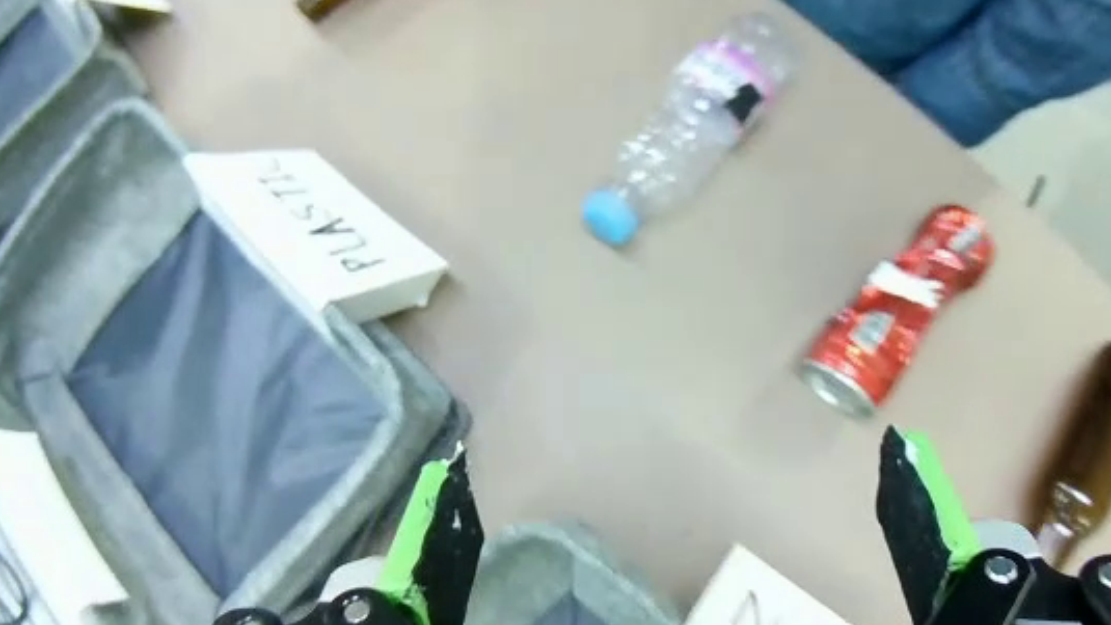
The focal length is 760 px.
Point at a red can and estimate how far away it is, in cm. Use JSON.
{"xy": [896, 308], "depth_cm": 40.2}
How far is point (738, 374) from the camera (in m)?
0.43
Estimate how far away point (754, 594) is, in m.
0.35
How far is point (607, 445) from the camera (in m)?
0.42
